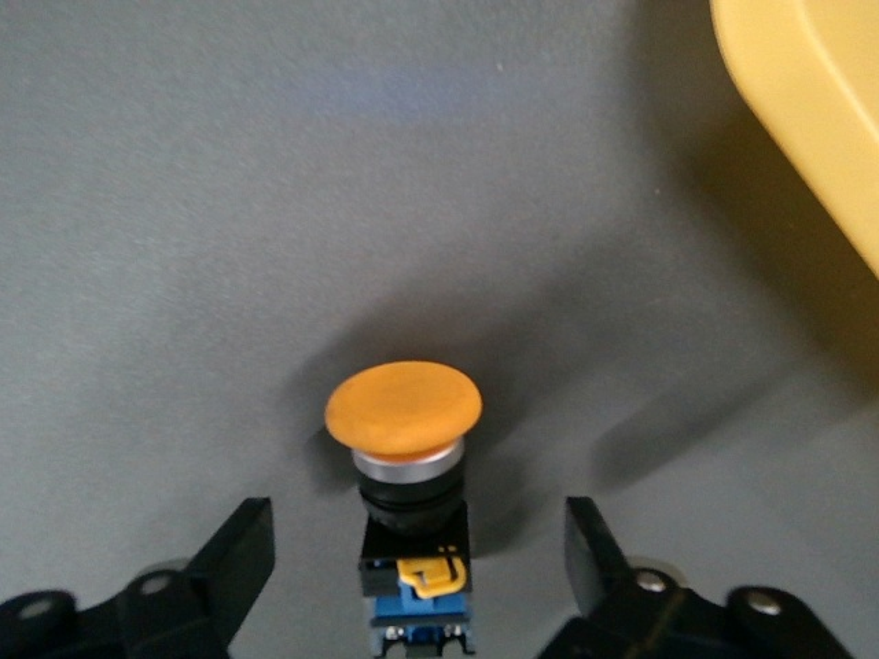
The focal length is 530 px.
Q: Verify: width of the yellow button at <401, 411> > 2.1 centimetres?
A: yes
